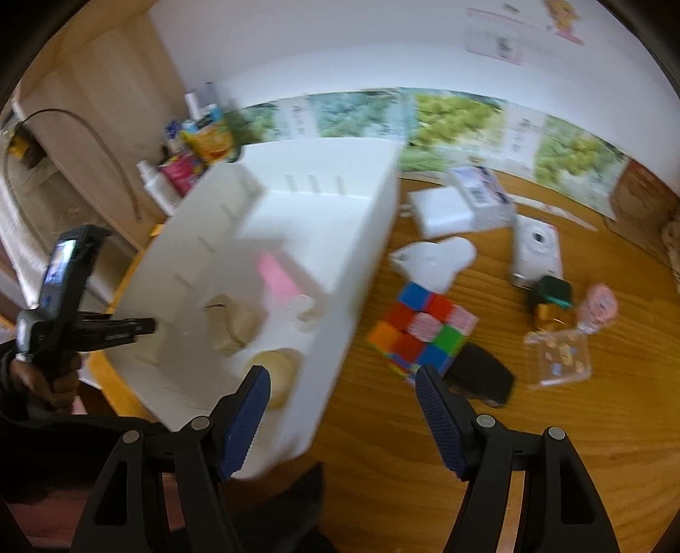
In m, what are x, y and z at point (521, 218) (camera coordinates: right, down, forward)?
(0.197, -0.091, 0.234)

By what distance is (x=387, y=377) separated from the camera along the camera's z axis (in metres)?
0.213

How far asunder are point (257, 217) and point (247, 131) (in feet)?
0.829

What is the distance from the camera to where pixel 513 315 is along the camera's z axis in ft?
0.691

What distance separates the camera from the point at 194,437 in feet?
0.205

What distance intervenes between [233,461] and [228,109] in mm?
563

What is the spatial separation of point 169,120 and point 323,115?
12.13 inches

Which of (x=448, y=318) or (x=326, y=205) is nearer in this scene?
(x=448, y=318)

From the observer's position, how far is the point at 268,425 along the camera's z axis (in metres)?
0.212

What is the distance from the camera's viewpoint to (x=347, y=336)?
21.9cm

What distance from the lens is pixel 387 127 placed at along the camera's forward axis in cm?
34.3

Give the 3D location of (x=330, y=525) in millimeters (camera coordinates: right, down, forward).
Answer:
(-12, 190, 161)

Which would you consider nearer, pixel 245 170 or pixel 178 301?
pixel 178 301

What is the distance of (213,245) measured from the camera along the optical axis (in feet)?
1.047

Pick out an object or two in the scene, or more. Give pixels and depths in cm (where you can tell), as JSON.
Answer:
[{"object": "colour cube", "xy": [421, 332], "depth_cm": 16.8}, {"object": "dark green bottle", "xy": [551, 298], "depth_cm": 17.4}, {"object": "clear case", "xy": [556, 354]}]

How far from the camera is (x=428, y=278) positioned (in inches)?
8.90

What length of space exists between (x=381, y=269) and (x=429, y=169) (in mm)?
181

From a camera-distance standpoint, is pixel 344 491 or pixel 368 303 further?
pixel 368 303
